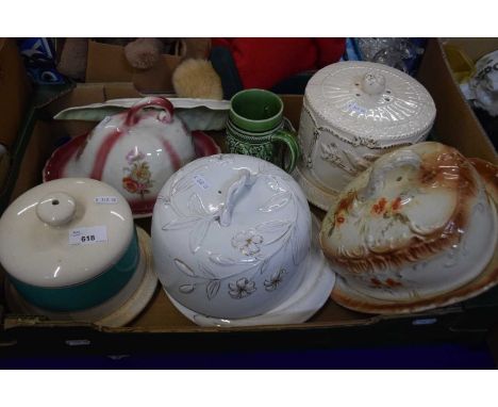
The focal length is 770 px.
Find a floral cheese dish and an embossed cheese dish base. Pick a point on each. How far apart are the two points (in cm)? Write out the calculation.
Floral cheese dish: at (133, 152), depth ≈ 113.0 cm
Embossed cheese dish base: at (137, 206), depth ≈ 117.3 cm
Difference across the image ≈ 7.8 cm
Depth difference = 117.3 - 113.0 = 4.3 cm
Straight-line distance = √(difference across the image² + depth difference²) = √(7.8² + 4.3²) = 8.9 cm
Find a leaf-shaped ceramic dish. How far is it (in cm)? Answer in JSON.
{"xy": [180, 104], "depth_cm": 123.2}
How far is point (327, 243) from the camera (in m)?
1.085
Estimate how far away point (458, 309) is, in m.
1.025
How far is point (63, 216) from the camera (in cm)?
100.7
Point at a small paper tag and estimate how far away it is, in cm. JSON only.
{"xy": [88, 235], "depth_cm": 102.1}
